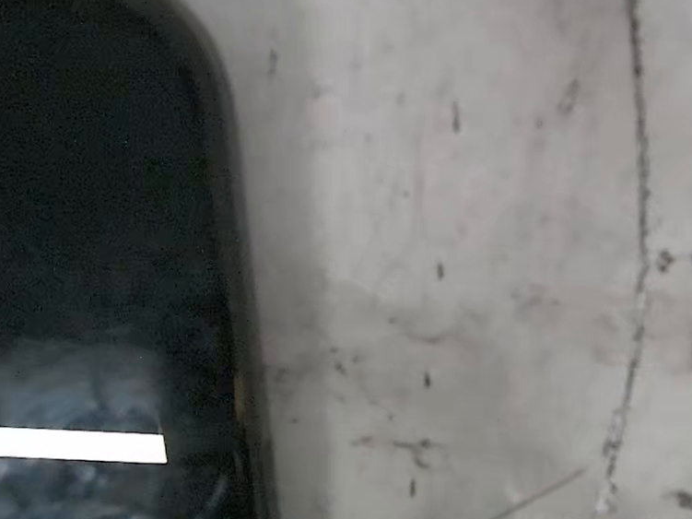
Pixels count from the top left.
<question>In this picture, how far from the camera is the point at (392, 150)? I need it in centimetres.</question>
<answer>6.9 cm</answer>
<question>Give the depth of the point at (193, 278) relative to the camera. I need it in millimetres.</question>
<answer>72 mm</answer>
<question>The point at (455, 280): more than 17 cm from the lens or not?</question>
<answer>no</answer>
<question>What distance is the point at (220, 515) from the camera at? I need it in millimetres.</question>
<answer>80 mm</answer>
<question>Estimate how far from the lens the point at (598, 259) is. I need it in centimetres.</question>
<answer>7.2 cm</answer>
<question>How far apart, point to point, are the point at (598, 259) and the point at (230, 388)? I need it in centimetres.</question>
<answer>4.7 cm</answer>
